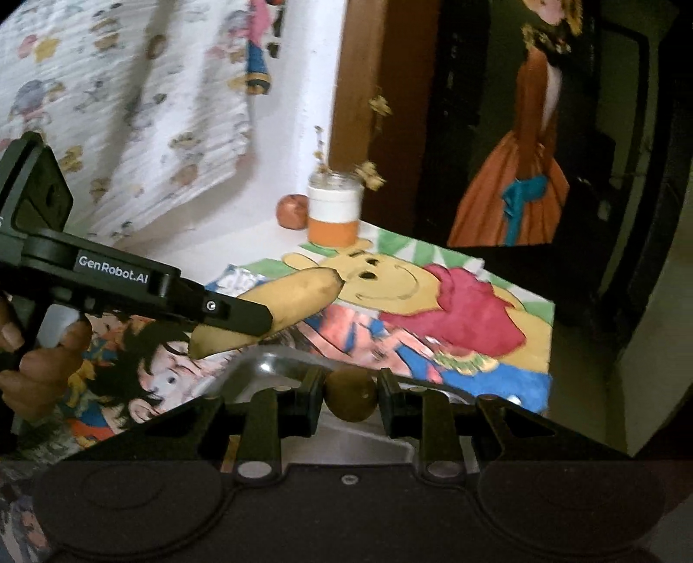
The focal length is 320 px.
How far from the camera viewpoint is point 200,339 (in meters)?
0.17

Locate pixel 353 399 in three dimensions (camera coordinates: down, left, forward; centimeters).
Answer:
(3.8, -0.1, 11.9)

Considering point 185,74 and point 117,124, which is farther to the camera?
point 185,74

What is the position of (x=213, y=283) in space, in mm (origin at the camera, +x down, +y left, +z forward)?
(-19, 167, 372)

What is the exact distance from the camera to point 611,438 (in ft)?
2.77

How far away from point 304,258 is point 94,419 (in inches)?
13.45

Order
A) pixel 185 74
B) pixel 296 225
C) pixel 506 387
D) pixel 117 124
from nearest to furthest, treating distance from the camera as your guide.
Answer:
pixel 506 387 → pixel 117 124 → pixel 185 74 → pixel 296 225

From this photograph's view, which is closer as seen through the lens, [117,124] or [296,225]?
[117,124]

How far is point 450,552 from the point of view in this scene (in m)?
0.04

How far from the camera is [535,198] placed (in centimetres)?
88.8

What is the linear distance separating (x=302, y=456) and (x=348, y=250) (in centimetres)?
34.8

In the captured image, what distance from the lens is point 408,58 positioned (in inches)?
18.64

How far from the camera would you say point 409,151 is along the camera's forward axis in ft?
2.00

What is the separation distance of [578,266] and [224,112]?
5.724ft

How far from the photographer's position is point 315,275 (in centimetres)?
20.6

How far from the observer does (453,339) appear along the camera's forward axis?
318mm

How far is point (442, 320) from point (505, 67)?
28.24 inches

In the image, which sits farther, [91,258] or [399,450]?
[399,450]

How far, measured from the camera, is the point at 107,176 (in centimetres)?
28.8

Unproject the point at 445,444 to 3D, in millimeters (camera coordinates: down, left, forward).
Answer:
(33, -21, 65)

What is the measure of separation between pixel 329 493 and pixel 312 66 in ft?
2.06

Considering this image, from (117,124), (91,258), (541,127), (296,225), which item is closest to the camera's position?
(91,258)

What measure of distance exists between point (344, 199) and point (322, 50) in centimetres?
30.9
